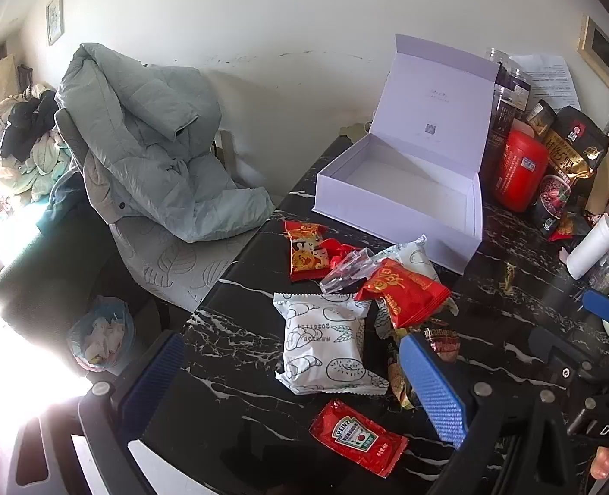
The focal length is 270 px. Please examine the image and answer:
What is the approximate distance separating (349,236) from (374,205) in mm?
53

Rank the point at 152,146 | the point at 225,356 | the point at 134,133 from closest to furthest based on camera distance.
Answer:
1. the point at 225,356
2. the point at 134,133
3. the point at 152,146

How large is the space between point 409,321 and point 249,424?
0.151 meters

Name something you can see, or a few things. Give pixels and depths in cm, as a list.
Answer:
- white bread packet (323,344): 18.8 cm
- Heinz ketchup sachet (357,437): 16.4 cm
- grey-green jacket (150,150): 58.5 cm
- black marble table (232,383): 19.9 cm
- open white box (405,189): 42.5 cm

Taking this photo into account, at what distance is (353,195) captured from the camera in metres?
0.320

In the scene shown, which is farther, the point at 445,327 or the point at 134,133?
the point at 134,133

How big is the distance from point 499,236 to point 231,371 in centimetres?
44.1

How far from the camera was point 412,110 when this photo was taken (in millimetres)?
434

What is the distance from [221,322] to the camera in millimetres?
241

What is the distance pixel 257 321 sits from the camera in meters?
0.246

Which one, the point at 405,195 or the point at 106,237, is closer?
the point at 405,195

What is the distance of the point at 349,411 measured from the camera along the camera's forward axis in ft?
0.597

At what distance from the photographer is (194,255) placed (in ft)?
2.191

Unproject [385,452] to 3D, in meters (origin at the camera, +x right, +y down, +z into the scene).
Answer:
(0.065, 0.157, 0.153)

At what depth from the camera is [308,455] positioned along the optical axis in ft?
0.518

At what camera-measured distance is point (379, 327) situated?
0.231 m

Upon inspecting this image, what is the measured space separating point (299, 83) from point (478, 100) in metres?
0.484

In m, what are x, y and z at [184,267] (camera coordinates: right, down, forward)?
(-0.310, 0.051, 0.638)
